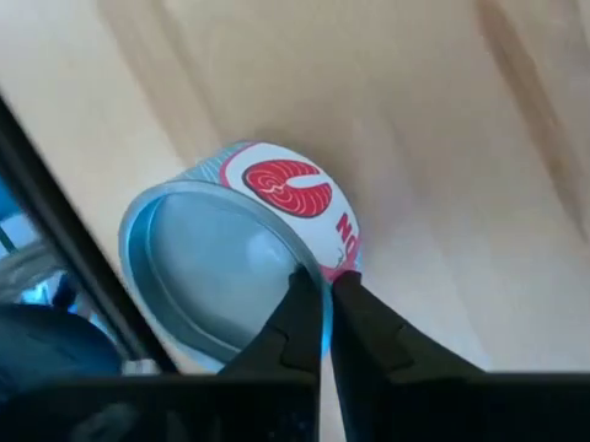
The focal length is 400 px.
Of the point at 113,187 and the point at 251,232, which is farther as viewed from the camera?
the point at 113,187

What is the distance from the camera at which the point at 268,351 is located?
61 millimetres

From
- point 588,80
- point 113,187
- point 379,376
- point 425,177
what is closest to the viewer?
point 379,376

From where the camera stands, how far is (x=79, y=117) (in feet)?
0.495

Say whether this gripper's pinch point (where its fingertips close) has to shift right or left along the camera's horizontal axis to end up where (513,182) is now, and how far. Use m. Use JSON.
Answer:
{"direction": "right", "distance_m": 0.044}

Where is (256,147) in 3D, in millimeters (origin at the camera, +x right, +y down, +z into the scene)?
(-11, -20, 111)

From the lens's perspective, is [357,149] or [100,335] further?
[100,335]

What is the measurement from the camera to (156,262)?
129mm

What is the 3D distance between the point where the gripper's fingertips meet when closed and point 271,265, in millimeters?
20

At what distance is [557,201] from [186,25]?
11.2cm

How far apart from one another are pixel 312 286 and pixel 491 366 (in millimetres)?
73

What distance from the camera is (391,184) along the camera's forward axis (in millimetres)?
112

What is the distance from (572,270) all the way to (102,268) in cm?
18.3

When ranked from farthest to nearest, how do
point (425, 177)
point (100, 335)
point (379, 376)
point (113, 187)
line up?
point (100, 335), point (113, 187), point (425, 177), point (379, 376)

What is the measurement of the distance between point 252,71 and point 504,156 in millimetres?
71

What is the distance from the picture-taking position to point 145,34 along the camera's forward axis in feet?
0.406

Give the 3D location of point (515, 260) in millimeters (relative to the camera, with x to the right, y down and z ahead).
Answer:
(59, 11, 107)

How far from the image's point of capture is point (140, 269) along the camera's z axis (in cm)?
12.5

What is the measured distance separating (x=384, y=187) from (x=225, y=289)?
5.8 centimetres

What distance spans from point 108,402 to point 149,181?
125 mm

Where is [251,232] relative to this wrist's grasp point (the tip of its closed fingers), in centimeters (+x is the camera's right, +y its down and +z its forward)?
(-2.3, -1.4, 0.6)

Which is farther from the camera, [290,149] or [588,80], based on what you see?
[290,149]

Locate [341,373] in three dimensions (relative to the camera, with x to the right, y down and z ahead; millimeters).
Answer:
(10, 34, 90)

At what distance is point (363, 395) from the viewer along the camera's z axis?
0.076m

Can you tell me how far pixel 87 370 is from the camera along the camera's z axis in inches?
21.15

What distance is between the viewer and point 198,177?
0.329 feet

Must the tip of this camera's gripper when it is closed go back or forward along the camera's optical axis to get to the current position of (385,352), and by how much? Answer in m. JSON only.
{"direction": "back", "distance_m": 0.045}
